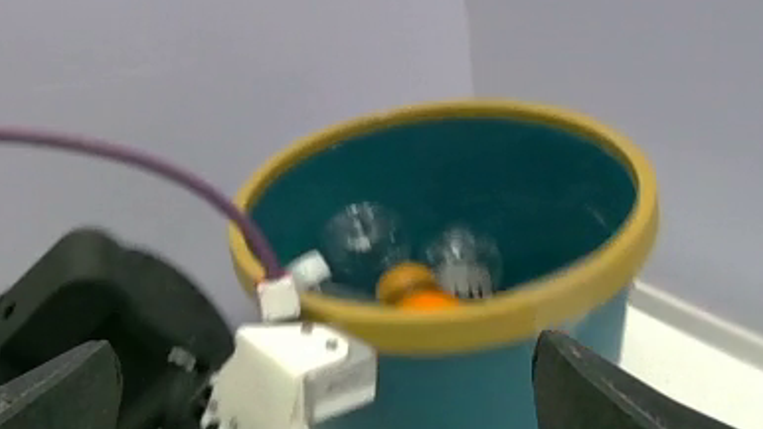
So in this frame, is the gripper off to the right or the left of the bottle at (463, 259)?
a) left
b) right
a)
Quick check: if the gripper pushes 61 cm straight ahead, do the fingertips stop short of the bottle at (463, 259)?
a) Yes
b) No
b)
